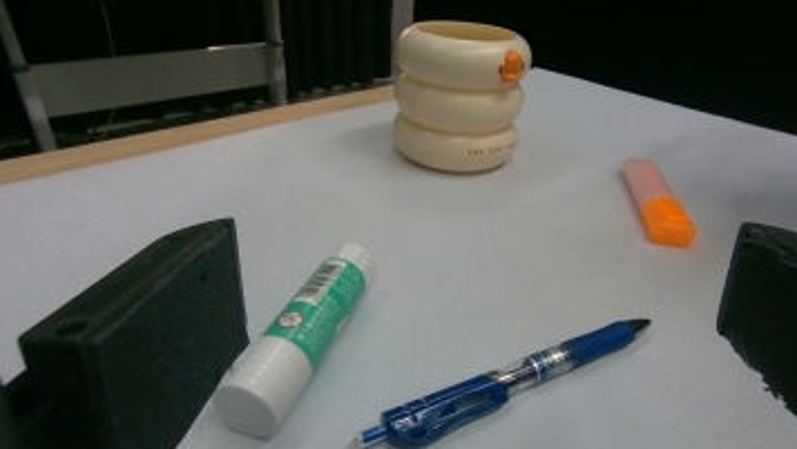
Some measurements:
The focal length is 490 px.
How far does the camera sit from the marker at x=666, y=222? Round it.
Somewhere near 31 cm.
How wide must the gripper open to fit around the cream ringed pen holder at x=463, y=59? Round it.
The cream ringed pen holder at x=463, y=59: about 10 cm.
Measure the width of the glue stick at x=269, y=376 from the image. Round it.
2 cm wide.
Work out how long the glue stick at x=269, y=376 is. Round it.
It's 10 cm long.
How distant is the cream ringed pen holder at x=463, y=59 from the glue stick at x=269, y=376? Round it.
24 cm or so.
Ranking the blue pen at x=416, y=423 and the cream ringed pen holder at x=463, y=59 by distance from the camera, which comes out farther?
My answer is the cream ringed pen holder.
